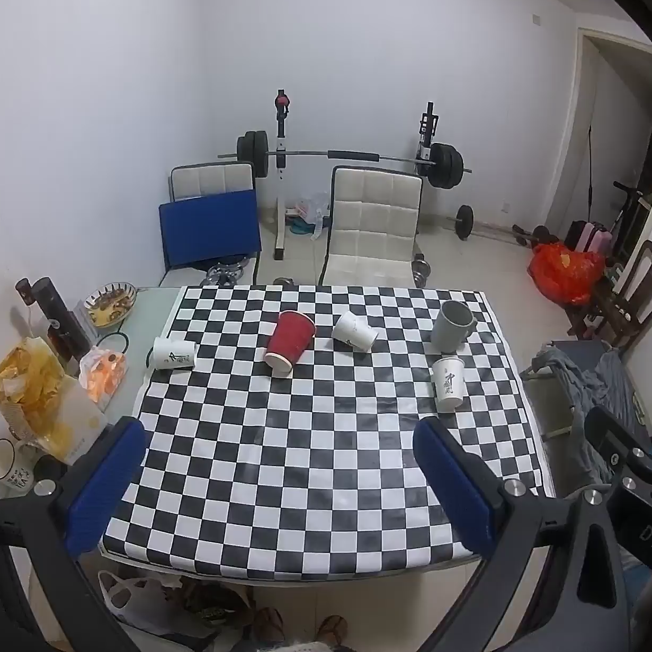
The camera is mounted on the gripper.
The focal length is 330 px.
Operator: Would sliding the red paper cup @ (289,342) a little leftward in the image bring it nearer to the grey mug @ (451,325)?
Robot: No.
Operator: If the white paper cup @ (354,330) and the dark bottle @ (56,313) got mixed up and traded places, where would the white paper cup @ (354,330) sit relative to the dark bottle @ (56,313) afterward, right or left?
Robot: Left.
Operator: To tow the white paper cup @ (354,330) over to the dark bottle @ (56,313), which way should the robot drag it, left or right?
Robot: Left.
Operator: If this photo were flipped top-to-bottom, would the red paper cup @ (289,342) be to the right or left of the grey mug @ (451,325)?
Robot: Left.
